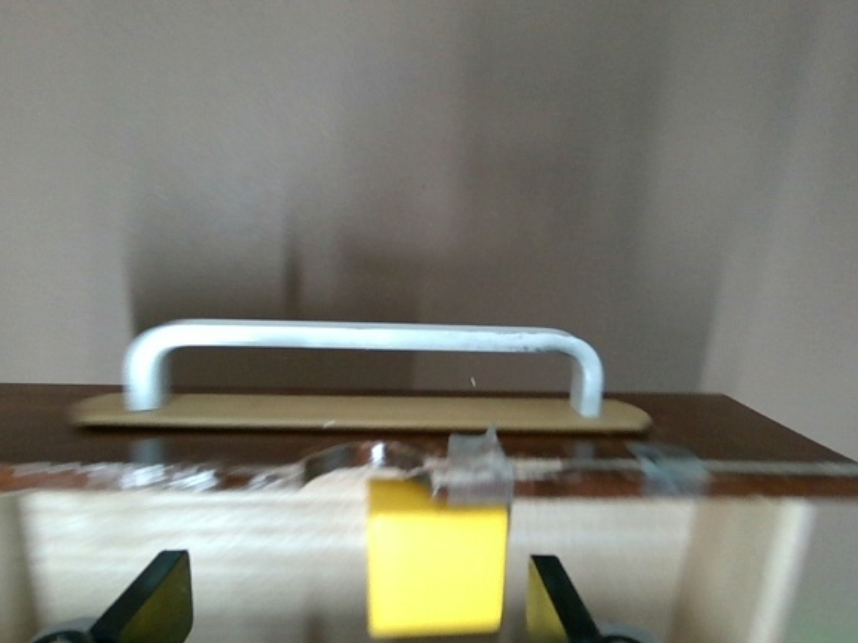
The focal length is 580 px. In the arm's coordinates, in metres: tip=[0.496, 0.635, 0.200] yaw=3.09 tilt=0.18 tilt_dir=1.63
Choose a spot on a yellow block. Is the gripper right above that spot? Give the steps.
Yellow block: pixel (434, 556)
Spot straight below the gripper: (369, 474)
Offset right in the picture ≈ 0.023 m
Offset up in the picture ≈ -0.026 m
Picture right, in the arm's axes = (cos(yaw), sin(yaw)) = (cos(3.09), sin(3.09)) = (-0.999, 0.052)
Picture up, in the arm's axes = (-sin(yaw), cos(yaw)) = (-0.052, -0.999)
Move = offset right · picture right + offset up · picture up = 0.023 · (-0.999, 0.052) + (-0.026) · (-0.052, -0.999) = (-0.022, 0.027) m
Target = tip + move = (0.496, 0.635) + (-0.022, 0.027) = (0.474, 0.662) m
Length of the move = √((-0.022)² + 0.027²) = 0.035 m
Lined up (within 0.02 m)? 0.035 ≥ 0.02, so no
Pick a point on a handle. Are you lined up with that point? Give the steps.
Handle: pixel (143, 370)
Spot straight below the gripper: (369, 474)
Offset right in the picture ≈ -0.076 m
Offset up in the picture ≈ 0.044 m
Picture right, in the arm's axes = (cos(yaw), sin(yaw)) = (cos(3.09), sin(3.09)) = (-0.999, 0.052)
Picture up, in the arm's axes = (-sin(yaw), cos(yaw)) = (-0.052, -0.999)
Move = offset right · picture right + offset up · picture up = -0.076 · (-0.999, 0.052) + 0.044 · (-0.052, -0.999) = (0.074, -0.048) m
Target = tip + move = (0.496, 0.635) + (0.074, -0.048) = (0.570, 0.587) m
Length of the move = √(0.074² + (-0.048)²) = 0.088 m
Lined up (within 0.02 m)? 0.088 ≥ 0.02, so no
